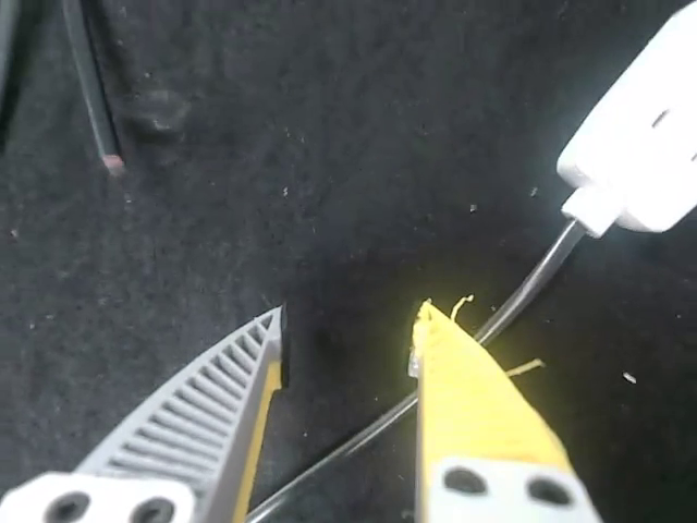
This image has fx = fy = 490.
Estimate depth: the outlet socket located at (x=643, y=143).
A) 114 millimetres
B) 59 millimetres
A)
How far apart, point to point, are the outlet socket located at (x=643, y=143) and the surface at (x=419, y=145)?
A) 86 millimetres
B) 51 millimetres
B)
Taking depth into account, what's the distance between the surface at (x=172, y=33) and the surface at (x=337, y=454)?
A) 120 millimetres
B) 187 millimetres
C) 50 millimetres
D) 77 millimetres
A)
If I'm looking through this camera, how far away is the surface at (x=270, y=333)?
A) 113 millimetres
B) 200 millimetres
A)
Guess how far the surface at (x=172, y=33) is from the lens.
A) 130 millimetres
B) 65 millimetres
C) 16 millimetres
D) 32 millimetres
A)
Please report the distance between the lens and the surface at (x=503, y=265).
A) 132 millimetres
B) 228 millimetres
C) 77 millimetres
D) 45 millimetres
A)
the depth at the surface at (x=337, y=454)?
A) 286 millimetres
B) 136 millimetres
B)
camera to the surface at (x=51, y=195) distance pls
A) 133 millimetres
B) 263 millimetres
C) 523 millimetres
A)
